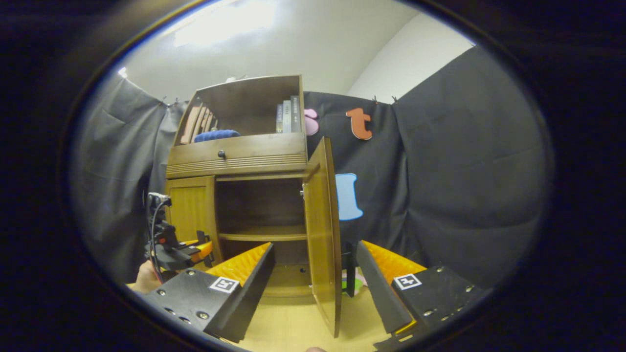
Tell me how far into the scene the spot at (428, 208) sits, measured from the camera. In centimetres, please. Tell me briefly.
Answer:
77.4cm from the camera.
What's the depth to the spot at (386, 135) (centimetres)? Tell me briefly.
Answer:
102.7cm.
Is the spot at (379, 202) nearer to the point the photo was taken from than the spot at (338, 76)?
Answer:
yes
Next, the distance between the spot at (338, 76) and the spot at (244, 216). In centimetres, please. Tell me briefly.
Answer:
The distance is about 245.1cm.
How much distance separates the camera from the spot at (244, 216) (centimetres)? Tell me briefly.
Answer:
Approximately 76.6cm.
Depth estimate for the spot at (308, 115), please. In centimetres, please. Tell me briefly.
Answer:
Roughly 96.5cm.
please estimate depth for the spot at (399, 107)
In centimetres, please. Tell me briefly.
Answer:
104.3cm, roughly.
